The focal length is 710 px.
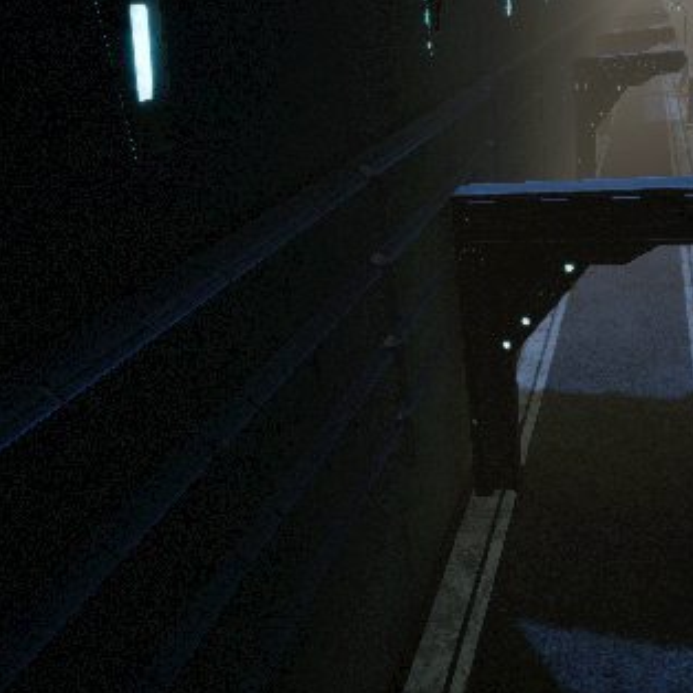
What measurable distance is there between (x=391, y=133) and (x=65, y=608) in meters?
6.54

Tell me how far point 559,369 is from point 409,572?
23.1 ft

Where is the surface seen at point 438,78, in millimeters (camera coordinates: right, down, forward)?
(1269, -3667, 9401)

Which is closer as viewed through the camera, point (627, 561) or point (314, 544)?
point (314, 544)

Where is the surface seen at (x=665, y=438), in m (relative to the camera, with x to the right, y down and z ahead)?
(5.54, 1.57, 12.01)

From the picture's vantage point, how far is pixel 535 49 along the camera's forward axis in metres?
17.7

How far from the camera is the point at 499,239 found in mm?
9407

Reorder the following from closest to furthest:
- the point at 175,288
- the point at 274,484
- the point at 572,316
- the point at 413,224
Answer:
1. the point at 175,288
2. the point at 274,484
3. the point at 413,224
4. the point at 572,316

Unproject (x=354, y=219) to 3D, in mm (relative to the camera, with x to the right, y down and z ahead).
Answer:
(87, -1165, 6378)

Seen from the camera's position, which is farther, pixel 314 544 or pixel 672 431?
pixel 672 431

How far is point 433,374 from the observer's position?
8978 millimetres

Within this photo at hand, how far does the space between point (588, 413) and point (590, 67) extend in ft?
52.5

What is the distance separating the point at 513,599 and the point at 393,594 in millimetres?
1912

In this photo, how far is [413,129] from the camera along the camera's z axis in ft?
28.3

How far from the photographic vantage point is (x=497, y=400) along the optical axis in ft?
35.3

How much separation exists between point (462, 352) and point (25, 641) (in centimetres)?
783

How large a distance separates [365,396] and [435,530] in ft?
13.5

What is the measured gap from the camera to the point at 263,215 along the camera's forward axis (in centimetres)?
568

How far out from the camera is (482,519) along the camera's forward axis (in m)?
10.9

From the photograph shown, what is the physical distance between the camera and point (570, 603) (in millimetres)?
9203

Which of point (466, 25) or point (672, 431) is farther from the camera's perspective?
point (672, 431)

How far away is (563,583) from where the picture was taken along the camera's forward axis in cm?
952

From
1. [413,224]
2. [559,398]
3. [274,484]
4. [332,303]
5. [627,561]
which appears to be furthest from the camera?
[559,398]
